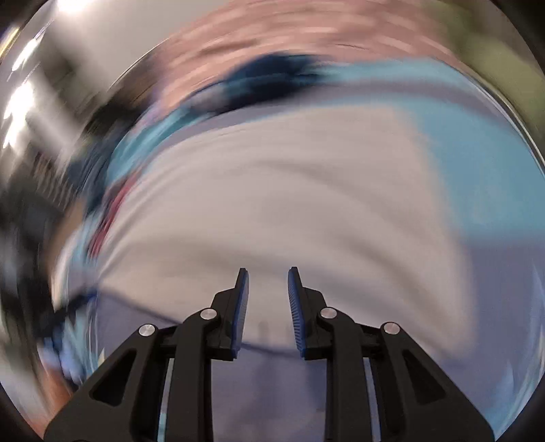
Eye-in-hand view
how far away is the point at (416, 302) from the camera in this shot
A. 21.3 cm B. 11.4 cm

B

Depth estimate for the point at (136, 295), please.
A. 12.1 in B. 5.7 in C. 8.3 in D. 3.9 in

C

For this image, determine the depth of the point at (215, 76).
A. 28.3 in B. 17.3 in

A

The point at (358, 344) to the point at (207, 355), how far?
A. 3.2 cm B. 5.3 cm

B

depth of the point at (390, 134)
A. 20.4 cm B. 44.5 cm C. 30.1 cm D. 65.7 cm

A

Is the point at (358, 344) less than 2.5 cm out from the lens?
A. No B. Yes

A

